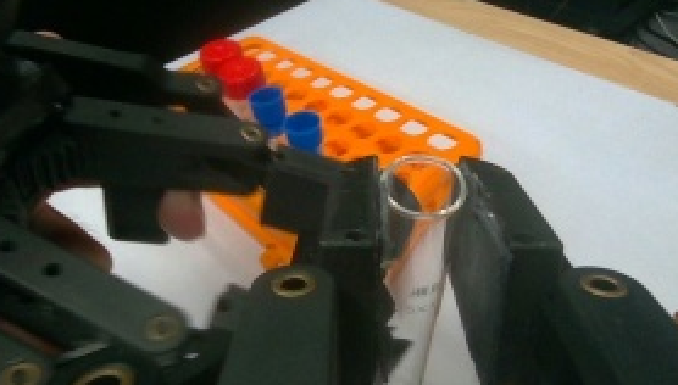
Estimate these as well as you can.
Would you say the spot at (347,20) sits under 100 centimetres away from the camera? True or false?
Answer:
true
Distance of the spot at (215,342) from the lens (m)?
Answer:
roughly 0.078 metres
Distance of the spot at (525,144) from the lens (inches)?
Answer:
roughly 14.4 inches
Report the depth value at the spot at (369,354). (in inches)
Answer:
roughly 3.2 inches
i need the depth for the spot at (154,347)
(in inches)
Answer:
roughly 3.1 inches
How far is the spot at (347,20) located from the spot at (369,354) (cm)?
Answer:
roughly 52.0 centimetres
